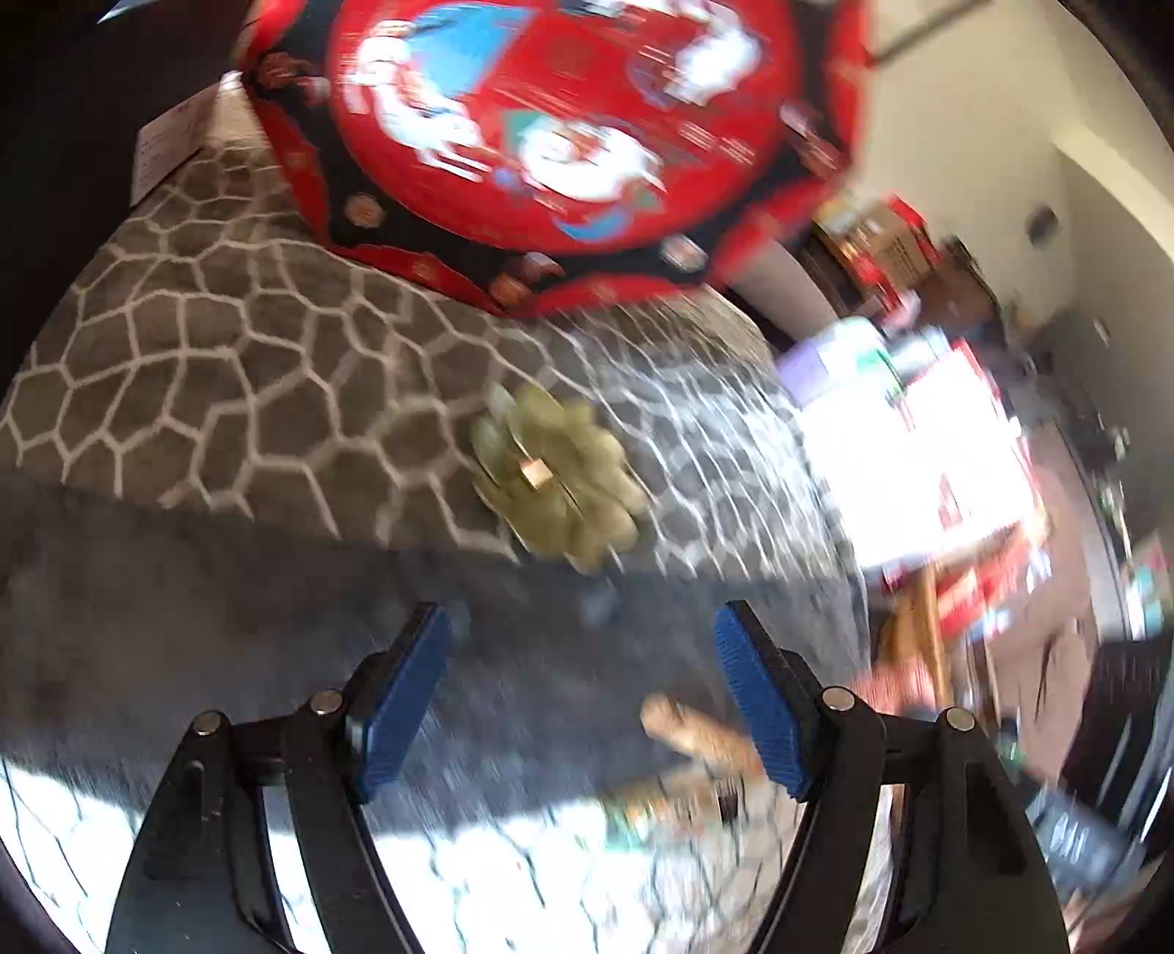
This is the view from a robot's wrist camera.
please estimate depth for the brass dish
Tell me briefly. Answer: Roughly 19.4 centimetres from the viewpoint.
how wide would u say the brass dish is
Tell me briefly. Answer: 9.0 centimetres or so.
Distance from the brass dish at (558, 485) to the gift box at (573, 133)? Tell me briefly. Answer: It comes to 14.8 centimetres.
